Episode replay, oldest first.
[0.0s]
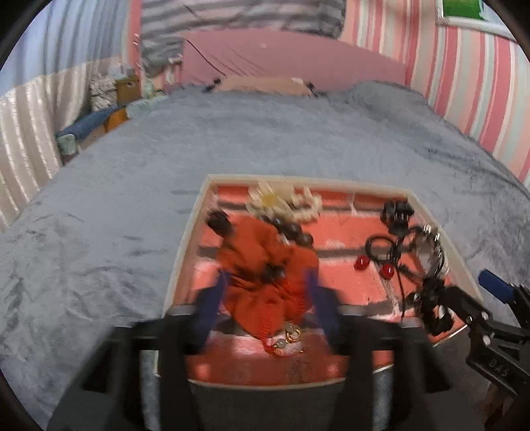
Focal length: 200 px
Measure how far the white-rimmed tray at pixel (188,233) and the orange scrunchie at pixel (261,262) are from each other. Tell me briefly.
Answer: 8.2 cm
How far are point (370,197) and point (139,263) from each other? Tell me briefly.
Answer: About 33.0 cm apart.
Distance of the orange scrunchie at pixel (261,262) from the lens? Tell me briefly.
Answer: Maybe 15.1 cm.
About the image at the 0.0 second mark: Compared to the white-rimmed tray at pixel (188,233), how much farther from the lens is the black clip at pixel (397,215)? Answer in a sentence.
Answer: The black clip at pixel (397,215) sits 5.4 cm further back.
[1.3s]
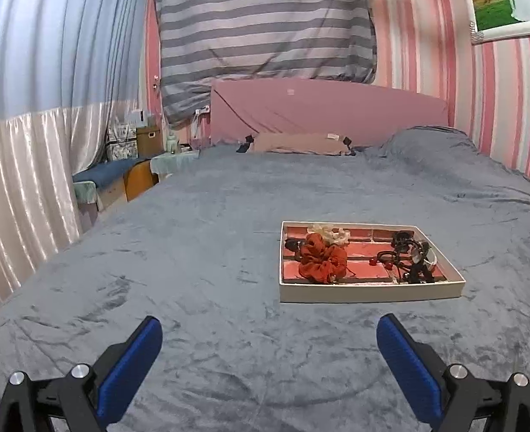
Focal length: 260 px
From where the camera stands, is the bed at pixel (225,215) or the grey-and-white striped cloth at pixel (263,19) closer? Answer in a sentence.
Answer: That's the bed.
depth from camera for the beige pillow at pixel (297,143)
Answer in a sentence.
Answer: Its depth is about 180.7 cm.
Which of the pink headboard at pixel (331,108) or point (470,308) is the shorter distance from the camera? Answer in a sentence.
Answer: That's point (470,308).
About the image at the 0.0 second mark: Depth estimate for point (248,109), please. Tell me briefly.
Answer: Estimated at 71.7 cm.
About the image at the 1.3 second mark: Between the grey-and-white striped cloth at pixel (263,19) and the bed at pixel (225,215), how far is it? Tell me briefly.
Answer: Around 182.2 cm, point to point.
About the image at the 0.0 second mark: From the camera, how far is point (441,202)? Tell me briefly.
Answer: Roughly 33.7 cm from the viewpoint.
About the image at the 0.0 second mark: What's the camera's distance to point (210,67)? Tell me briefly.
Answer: Estimated at 129.1 cm.
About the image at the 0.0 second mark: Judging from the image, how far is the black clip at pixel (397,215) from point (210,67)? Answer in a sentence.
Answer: That's roughly 174.0 cm.
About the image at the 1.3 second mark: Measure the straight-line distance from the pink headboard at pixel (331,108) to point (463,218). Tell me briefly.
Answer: 147.0 cm
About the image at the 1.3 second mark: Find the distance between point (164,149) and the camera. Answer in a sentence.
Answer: Point (164,149) sits about 224.6 cm away.
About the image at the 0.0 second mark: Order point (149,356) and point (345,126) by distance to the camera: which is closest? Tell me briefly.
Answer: point (149,356)
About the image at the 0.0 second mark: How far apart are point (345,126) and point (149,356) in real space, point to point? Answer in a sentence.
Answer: My estimate is 82.0 cm.
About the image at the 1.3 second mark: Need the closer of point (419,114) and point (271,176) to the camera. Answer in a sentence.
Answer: Point (271,176) is nearer.
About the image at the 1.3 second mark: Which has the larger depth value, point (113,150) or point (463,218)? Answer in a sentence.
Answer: It would be point (113,150).
